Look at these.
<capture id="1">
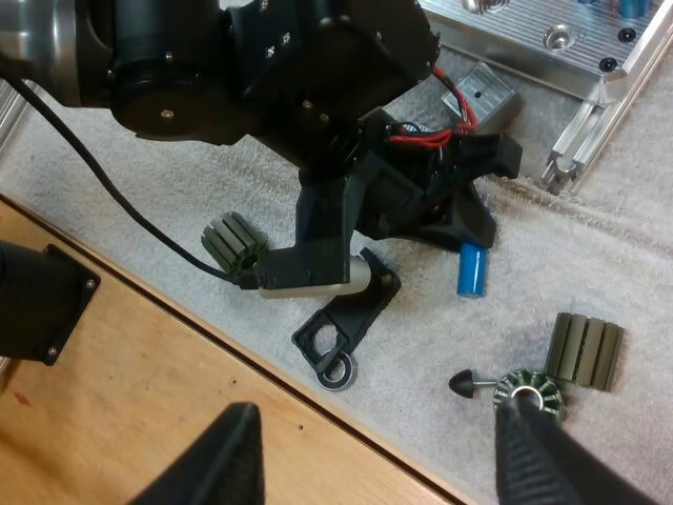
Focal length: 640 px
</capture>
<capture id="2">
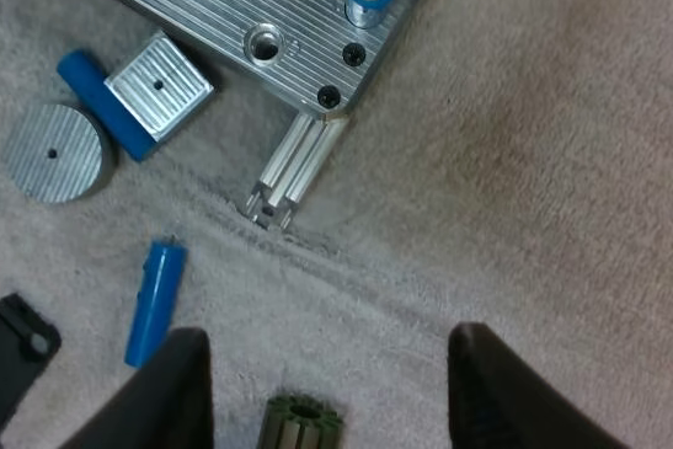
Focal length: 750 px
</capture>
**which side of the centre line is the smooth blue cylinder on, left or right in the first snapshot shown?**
Right.

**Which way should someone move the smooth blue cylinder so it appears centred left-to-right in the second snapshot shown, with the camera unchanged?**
Right.

